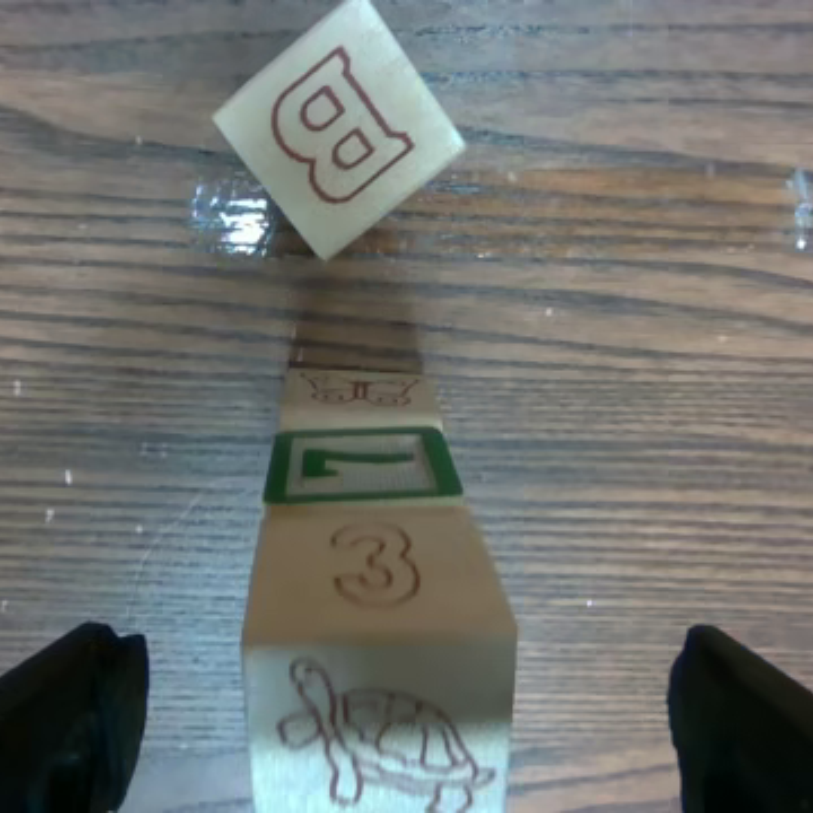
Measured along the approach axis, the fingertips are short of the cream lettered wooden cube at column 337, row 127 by 5.3 centimeters.
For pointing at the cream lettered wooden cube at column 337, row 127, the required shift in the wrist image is up.
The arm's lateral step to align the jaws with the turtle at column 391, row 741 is 0.2 centimeters to the right.
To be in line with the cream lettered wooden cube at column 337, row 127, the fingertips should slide 0.6 centimeters to the left.
